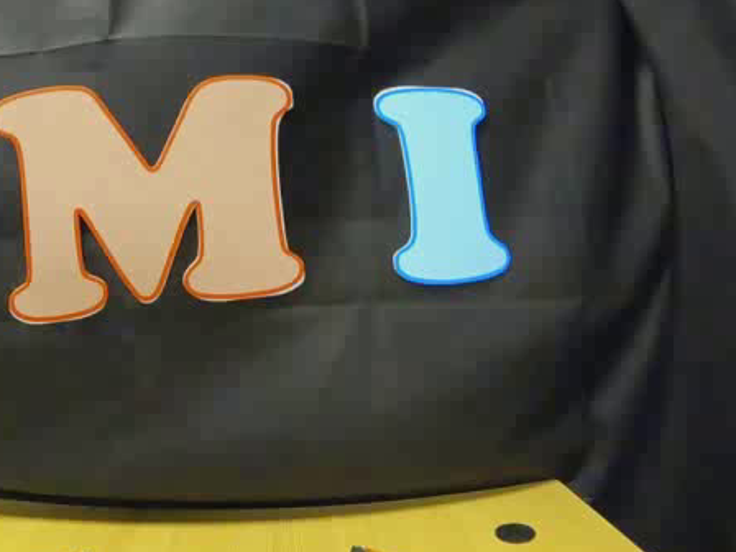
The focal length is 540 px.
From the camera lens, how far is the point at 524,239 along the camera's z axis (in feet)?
2.25

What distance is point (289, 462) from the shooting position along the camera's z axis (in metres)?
0.61

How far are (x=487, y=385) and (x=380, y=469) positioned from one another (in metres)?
0.19

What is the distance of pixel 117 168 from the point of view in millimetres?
528

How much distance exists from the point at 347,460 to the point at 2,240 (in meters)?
0.52

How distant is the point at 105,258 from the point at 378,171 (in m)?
0.34

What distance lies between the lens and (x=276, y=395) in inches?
23.53

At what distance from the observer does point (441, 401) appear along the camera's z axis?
2.168ft

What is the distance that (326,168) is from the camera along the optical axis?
61.6 centimetres

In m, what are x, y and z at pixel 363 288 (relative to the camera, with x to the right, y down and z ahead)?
(-0.004, 0.016, 0.626)

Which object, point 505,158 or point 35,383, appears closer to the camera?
point 35,383

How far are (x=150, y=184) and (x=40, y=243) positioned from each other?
5.76 inches

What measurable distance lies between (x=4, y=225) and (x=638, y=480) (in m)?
1.06

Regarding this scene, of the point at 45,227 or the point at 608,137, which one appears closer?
the point at 45,227

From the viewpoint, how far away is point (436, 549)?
1.785ft

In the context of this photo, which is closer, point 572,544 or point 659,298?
point 572,544

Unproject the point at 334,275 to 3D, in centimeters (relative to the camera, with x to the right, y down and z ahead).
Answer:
(-3.9, -0.1, 61.4)

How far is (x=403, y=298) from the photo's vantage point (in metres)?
0.64

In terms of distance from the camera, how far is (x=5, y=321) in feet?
1.61

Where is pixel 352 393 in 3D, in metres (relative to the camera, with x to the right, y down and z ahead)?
(-0.016, 0.160, 0.625)

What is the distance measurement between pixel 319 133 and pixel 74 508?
625mm
